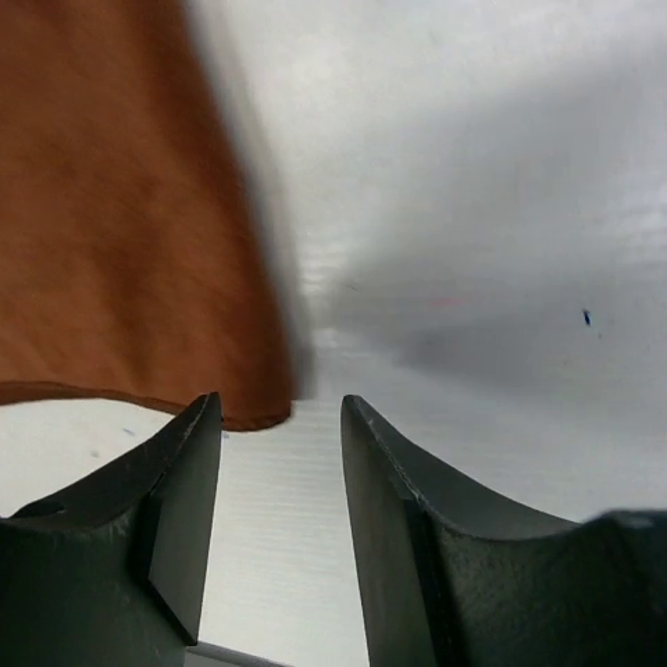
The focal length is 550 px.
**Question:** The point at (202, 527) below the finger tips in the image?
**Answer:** Yes.

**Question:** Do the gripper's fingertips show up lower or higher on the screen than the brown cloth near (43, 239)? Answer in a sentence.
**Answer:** The gripper's fingertips are lower in the photo.

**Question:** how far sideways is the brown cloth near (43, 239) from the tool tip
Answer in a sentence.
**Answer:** The lateral shift required before the jaws line up with the brown cloth is 8.1 cm to the left.

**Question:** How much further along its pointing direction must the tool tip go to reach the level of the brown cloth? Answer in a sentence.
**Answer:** Measured along the approach axis, the fingertips are short of the brown cloth by 6.4 cm.

